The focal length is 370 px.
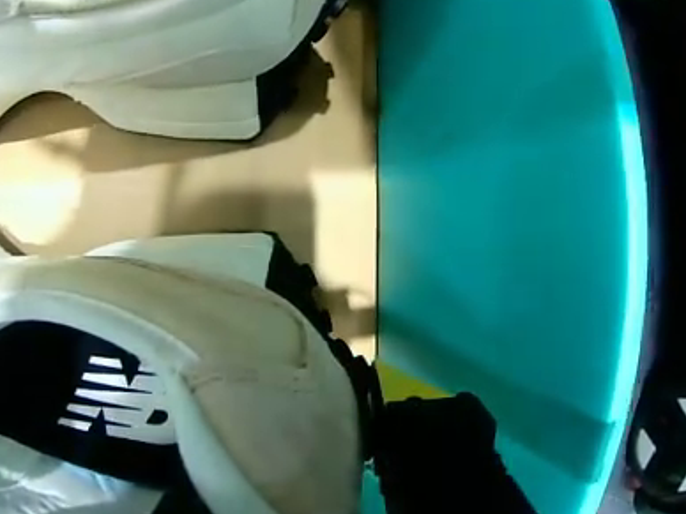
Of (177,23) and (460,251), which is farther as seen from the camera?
(460,251)

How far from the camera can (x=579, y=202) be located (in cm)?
6.9

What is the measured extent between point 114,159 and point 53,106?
49 millimetres

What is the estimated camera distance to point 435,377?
131mm

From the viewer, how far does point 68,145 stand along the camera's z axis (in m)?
0.138

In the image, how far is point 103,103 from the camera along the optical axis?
0.380 ft

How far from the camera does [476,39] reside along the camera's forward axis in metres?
0.099

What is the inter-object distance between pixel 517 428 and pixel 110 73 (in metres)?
0.159

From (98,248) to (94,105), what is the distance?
0.212 feet

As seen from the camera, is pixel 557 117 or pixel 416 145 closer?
pixel 557 117

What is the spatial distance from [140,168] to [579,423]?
185mm

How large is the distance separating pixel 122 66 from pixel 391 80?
120mm

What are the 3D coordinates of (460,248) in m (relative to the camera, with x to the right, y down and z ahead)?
(0.038, -0.003, 0.117)

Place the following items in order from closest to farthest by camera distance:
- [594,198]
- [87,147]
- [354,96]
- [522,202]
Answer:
[594,198] → [522,202] → [87,147] → [354,96]

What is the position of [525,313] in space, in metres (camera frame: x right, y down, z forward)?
(0.047, 0.015, 0.087)

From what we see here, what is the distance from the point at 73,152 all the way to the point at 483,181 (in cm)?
17.6

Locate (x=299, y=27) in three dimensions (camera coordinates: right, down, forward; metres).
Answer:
(-0.015, -0.073, 0.103)

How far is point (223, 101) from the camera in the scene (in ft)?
0.428

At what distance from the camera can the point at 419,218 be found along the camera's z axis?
0.143 metres

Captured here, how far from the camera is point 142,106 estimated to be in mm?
123

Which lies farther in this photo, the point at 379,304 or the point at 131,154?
the point at 379,304

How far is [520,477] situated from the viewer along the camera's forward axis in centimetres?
8.3

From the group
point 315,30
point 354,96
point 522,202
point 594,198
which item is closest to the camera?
point 594,198
